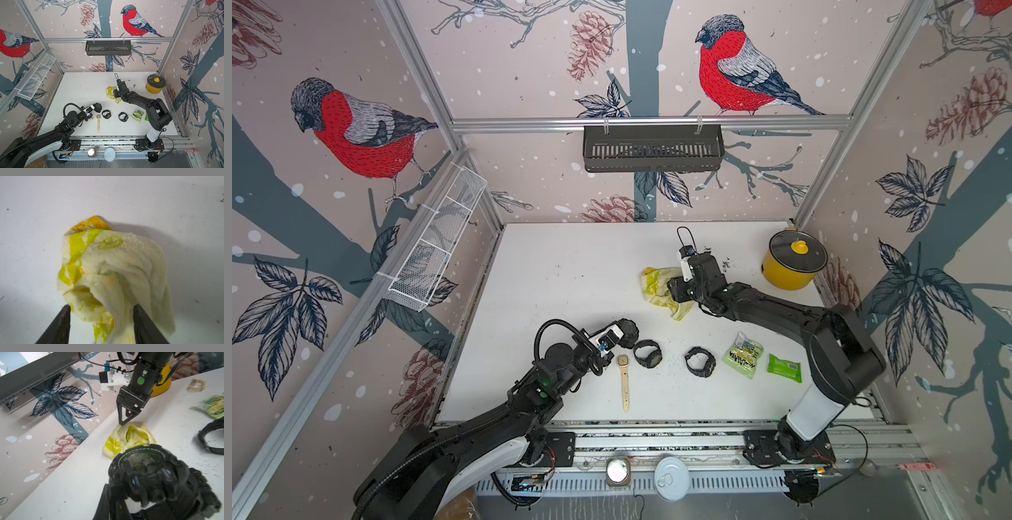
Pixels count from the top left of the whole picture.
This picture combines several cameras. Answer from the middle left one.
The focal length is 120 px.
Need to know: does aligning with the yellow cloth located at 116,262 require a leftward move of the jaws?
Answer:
no
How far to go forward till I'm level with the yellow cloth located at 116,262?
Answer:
about 0.049 m
